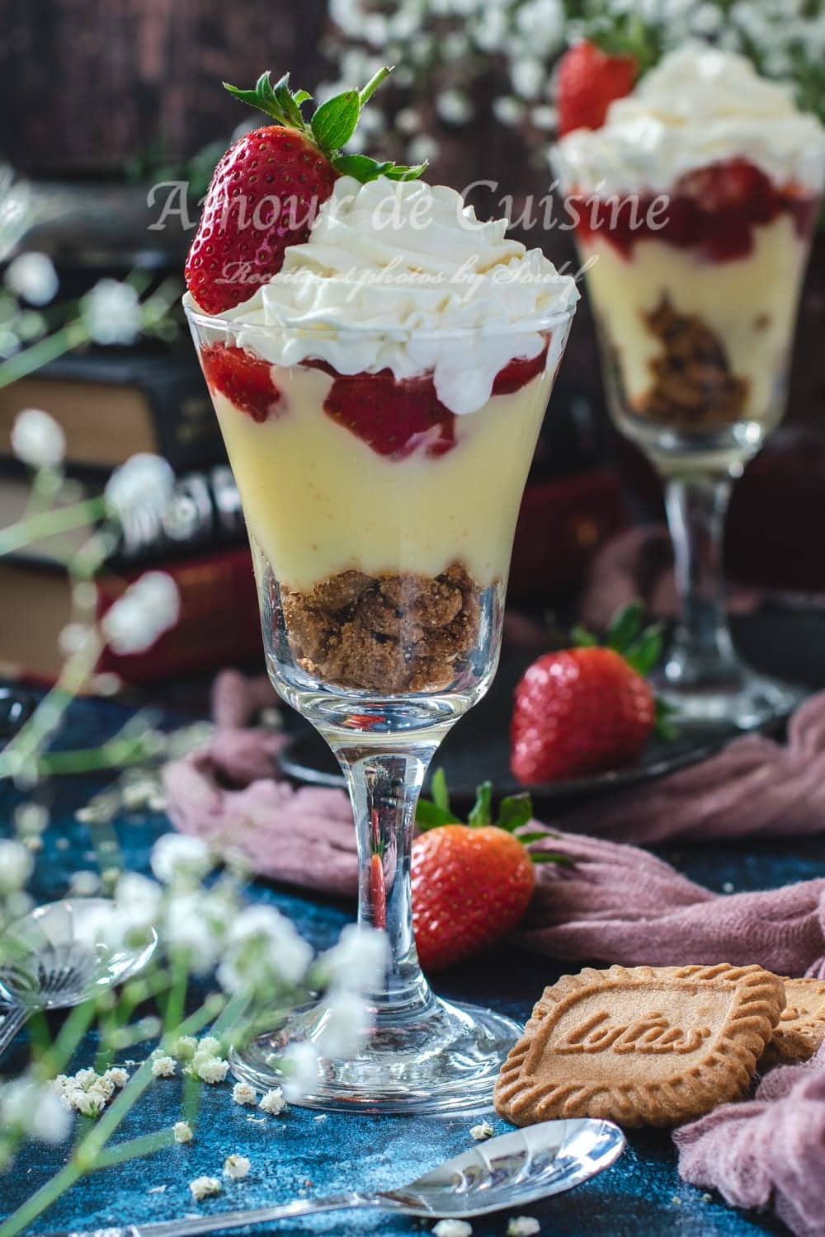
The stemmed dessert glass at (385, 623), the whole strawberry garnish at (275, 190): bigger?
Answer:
stemmed dessert glass
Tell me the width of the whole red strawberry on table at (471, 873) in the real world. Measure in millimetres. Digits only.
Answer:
29
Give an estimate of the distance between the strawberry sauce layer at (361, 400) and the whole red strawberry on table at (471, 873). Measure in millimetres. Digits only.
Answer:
124
